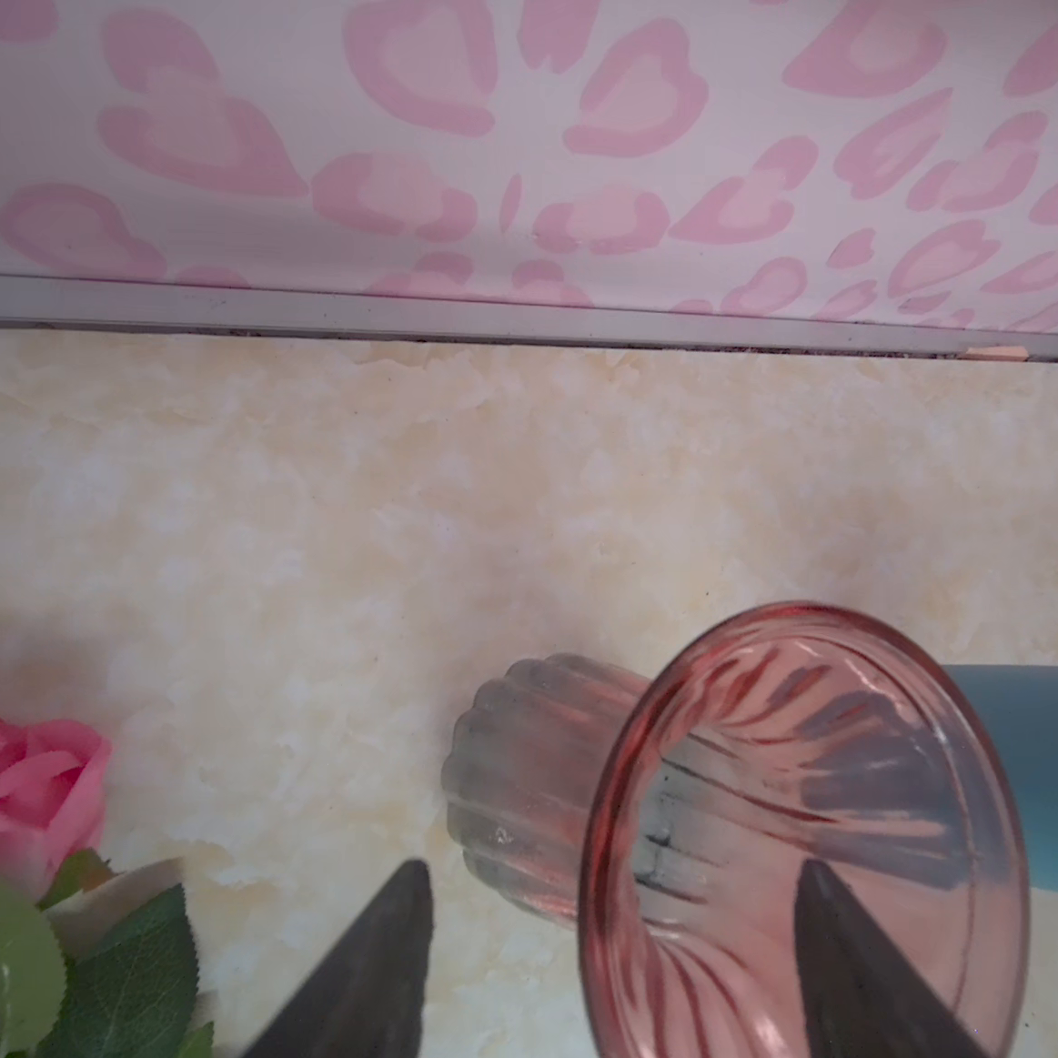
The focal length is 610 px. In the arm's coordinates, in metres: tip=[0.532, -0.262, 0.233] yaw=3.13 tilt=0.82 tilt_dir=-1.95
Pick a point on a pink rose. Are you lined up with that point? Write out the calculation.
Pink rose: pixel (5, 809)
Going straight down, the gripper lands at: (594, 892)
Error right in the image ≈ -0.140 m
Error up in the image ≈ 0.002 m
Image right, in the arm's axes = (cos(yaw), sin(yaw)) = (cos(3.13), sin(3.13)) = (-1.000, 0.012)
Image up, in the arm's axes = (-sin(yaw), cos(yaw)) = (-0.012, -1.000)
Move = error right * image right + error up * image up = -0.140 * (-1.000, 0.012) + 0.002 * (-0.012, -1.000) = (0.140, -0.004) m
Target = tip + move = (0.532, -0.262) + (0.140, -0.004) = (0.672, -0.266) m
Length of the move = sqrt(0.140^2 + (-0.004)^2) = 0.140 m
Lined up (within 0.02 m)? 0.140 >= 0.02, so no
